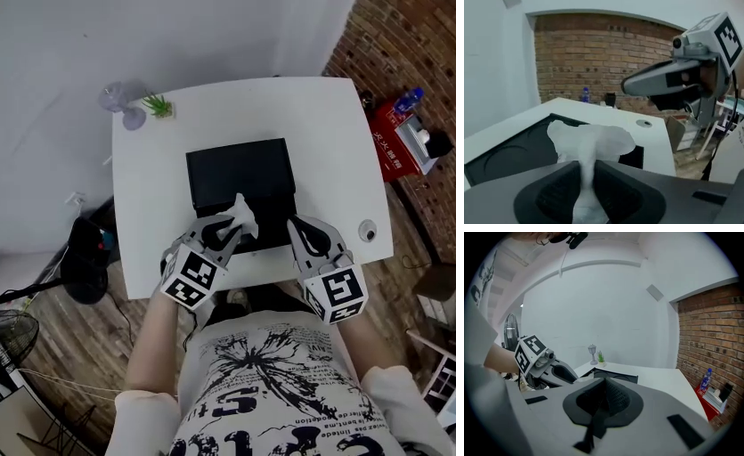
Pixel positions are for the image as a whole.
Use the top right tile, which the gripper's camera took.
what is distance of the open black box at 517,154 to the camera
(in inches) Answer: 7 in
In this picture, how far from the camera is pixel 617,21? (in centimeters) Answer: 101 cm
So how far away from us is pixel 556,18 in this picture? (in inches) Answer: 34 in
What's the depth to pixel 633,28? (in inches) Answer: 42 in
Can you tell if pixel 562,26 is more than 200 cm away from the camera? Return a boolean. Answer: false
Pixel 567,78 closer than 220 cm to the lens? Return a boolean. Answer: true
